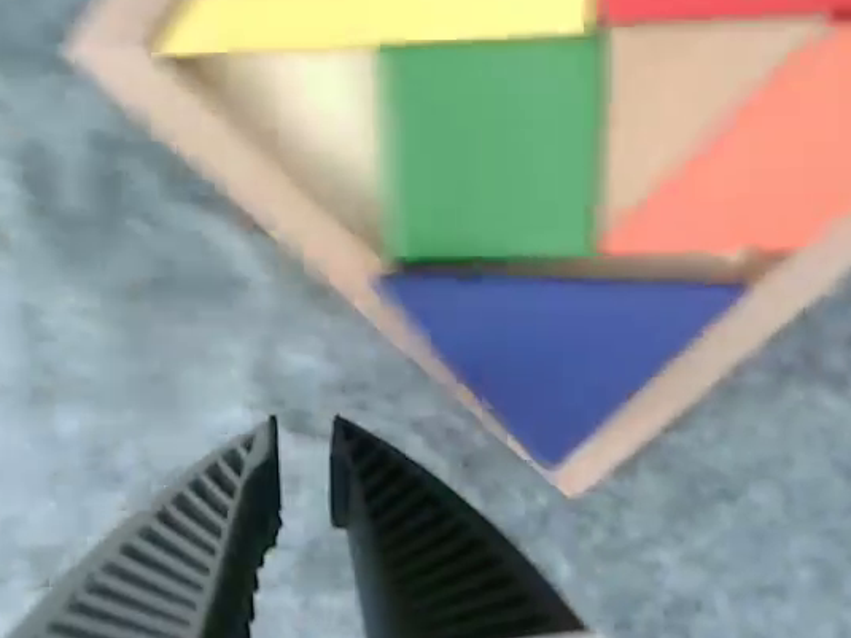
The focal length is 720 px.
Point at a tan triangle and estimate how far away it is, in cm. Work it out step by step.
Pixel: (689, 105)
Opposite edges: (623, 28), (720, 133)
Span in pixels = √((720 − 623)² + (133 − 28)²) = 143 px
True span ≈ 2.3 cm
Depth = focal length × true span ÷ span in pixels = 720 × 2.3 ÷ 143 = 11.6 cm
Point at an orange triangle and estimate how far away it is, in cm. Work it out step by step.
Pixel: (738, 183)
Opposite edges: (724, 128), (821, 232)
Span in pixels = √((821 − 724)² + (232 − 128)²) = 142 px
True span ≈ 2.4 cm
Depth = focal length × true span ÷ span in pixels = 720 × 2.4 ÷ 142 = 12.2 cm
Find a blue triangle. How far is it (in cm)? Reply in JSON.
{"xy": [562, 342], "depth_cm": 12.6}
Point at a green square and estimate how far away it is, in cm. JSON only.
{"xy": [490, 143], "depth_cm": 11.4}
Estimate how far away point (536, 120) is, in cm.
11.2
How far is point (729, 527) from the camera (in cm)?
14.6
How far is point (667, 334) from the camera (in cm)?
12.4
